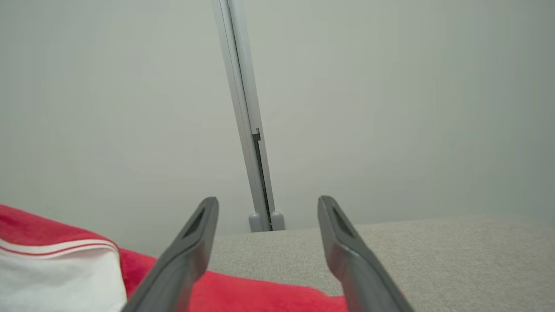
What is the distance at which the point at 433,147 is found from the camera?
2.144ft

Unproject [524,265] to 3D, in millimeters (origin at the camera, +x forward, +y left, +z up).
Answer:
(272, -282, -124)

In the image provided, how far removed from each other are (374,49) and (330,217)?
0.614 m

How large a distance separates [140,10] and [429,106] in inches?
29.37

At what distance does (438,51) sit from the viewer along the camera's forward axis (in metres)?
0.597

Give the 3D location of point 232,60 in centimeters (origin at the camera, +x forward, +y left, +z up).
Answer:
(63.7, 11.2, 23.7)

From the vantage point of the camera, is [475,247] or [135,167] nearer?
[475,247]

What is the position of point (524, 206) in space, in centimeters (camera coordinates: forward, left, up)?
(67.5, -67.6, -13.9)

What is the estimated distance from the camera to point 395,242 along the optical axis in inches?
13.66

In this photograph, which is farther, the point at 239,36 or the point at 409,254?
the point at 239,36

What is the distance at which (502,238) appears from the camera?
0.329 m

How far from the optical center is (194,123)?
68.1 cm

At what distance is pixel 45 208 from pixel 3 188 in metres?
0.167

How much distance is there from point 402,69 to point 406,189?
1.011ft

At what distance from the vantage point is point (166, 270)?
66 millimetres

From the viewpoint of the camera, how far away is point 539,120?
618mm

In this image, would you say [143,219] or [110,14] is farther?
[143,219]

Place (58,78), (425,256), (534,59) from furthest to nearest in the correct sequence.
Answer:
(58,78) → (534,59) → (425,256)

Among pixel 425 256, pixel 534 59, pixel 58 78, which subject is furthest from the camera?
pixel 58 78

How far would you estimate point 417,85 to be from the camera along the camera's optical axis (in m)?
0.619

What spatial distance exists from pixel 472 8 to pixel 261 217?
71.6cm

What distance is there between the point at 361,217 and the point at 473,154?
0.324 metres

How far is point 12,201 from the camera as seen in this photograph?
2.563ft
